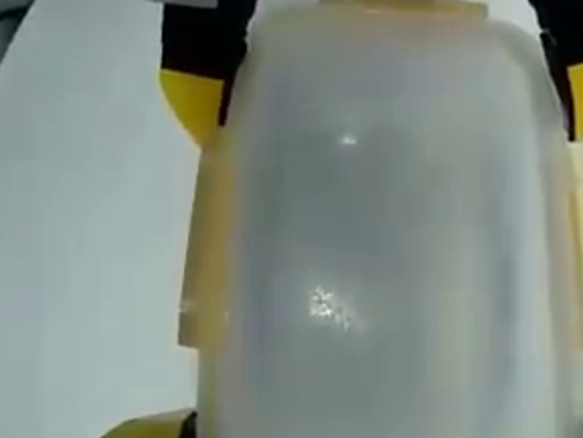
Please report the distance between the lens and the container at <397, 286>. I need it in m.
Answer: The container at <397, 286> sits about 0.138 meters away.
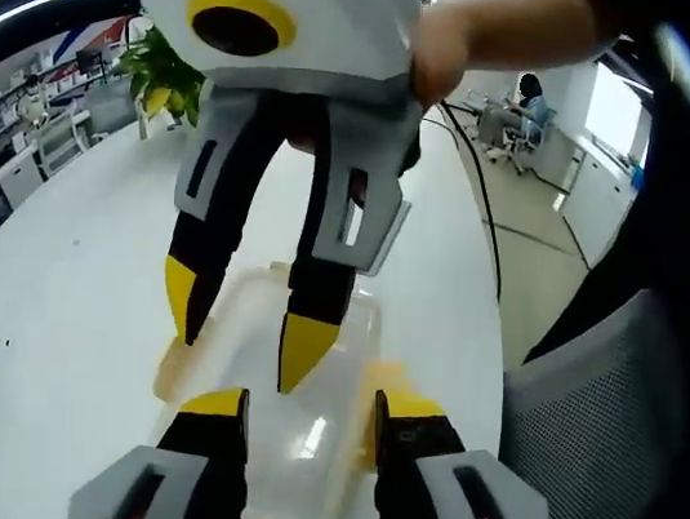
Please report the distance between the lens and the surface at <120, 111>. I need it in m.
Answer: The surface at <120, 111> sits about 1.495 meters away.
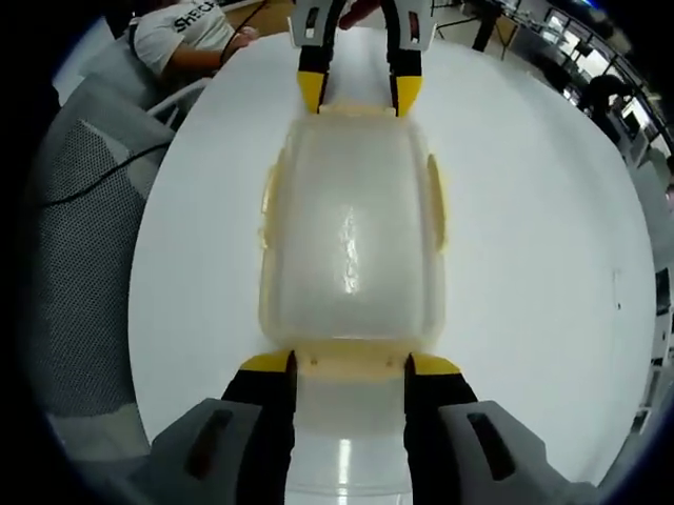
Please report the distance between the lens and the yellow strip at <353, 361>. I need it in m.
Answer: The yellow strip at <353, 361> sits about 0.115 meters away.
